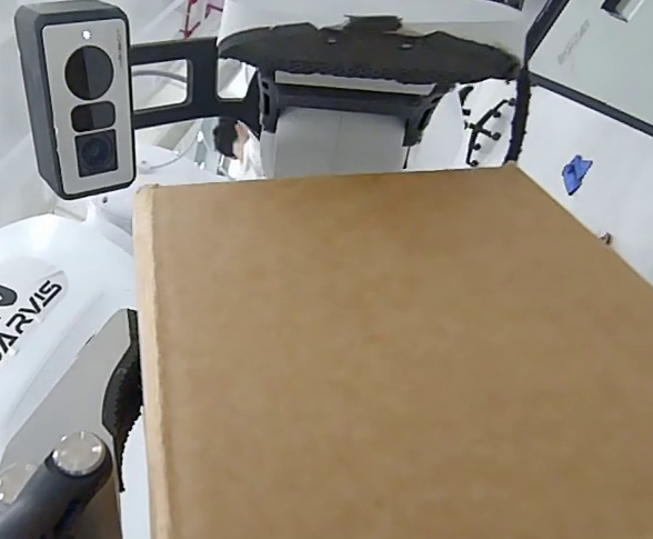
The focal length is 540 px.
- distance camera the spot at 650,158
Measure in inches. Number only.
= 97.5
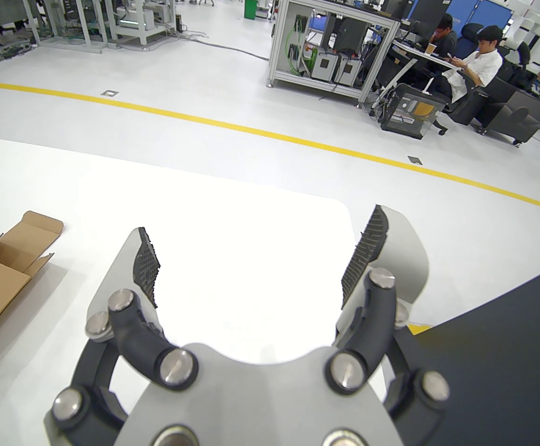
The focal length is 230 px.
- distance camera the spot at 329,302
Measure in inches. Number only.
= 13.6
